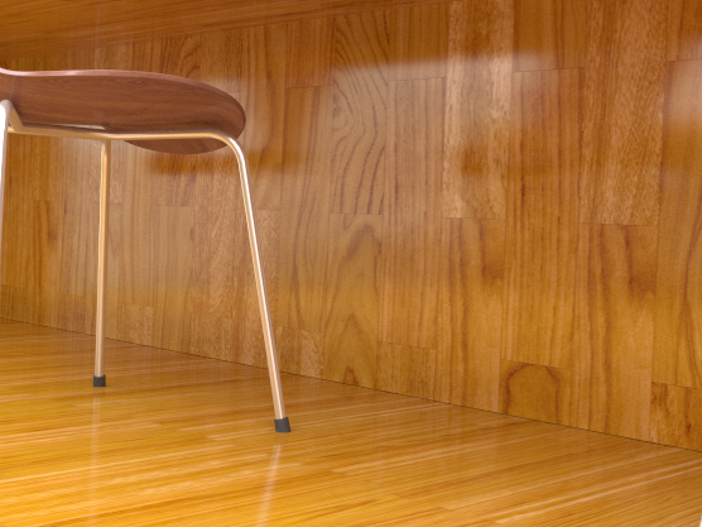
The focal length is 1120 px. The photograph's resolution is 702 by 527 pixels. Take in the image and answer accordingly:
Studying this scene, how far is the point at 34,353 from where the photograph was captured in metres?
1.96

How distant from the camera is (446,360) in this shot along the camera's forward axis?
1553 mm

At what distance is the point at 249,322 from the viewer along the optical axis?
1877 mm

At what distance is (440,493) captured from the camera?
105 centimetres

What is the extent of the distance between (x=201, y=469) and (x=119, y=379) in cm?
59

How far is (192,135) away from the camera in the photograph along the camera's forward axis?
1344mm

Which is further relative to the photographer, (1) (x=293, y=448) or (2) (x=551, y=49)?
(2) (x=551, y=49)

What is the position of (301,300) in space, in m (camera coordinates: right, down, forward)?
(-0.08, 0.06, 1.78)

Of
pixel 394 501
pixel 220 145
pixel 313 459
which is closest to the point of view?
pixel 394 501

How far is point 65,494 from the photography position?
3.36 ft

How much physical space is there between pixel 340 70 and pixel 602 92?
0.49 meters

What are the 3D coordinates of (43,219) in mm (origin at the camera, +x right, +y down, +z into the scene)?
(-629, -92, 2380)

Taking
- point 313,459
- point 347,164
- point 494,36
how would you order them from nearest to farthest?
point 313,459
point 494,36
point 347,164

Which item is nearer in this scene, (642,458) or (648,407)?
(642,458)

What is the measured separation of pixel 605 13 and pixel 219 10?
0.64 meters

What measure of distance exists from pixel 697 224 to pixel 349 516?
561 millimetres

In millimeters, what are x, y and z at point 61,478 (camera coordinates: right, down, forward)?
(-269, 200, 1085)

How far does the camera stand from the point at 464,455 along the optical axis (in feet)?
4.00

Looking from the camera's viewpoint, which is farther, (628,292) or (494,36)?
(494,36)

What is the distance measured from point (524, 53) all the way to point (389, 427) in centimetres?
51

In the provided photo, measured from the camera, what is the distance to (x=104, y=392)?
158cm

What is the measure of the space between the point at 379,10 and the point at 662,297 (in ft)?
2.07

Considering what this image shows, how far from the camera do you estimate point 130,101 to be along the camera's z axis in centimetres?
122
